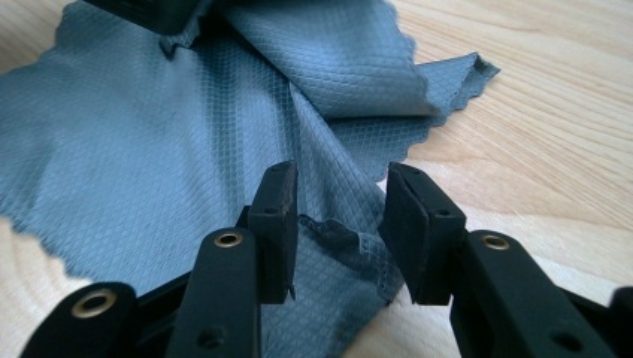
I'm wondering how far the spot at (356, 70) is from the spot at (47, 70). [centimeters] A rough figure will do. 15 centimeters
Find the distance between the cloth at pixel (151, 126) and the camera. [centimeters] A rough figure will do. 13 centimeters
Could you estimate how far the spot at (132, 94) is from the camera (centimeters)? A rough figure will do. 14 centimeters
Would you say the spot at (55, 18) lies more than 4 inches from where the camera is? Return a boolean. true
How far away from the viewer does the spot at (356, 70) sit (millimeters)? 115 millimeters
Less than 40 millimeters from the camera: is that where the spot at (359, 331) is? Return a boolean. false
